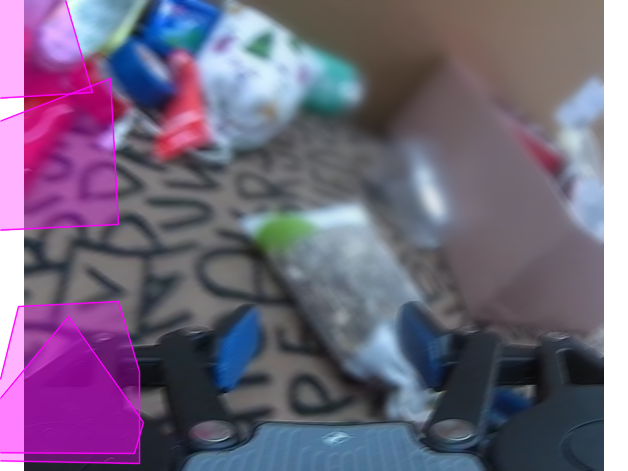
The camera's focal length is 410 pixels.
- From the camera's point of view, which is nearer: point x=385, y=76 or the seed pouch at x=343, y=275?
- the seed pouch at x=343, y=275
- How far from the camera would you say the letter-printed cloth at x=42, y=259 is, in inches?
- 6.3 in
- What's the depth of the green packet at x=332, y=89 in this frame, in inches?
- 14.8 in
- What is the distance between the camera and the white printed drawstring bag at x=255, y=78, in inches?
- 10.5 in
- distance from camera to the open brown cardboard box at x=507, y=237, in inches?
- 11.6 in
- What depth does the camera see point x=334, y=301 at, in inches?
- 8.3 in
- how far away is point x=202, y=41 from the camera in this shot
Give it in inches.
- 12.3 in
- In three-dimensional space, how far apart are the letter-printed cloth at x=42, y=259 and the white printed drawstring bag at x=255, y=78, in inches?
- 7.2 in
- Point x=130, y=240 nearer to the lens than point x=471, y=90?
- yes
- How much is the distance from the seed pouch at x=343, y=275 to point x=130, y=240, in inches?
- 4.5 in
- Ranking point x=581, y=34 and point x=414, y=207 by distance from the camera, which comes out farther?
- point x=581, y=34
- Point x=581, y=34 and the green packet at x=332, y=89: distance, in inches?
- 13.4 in
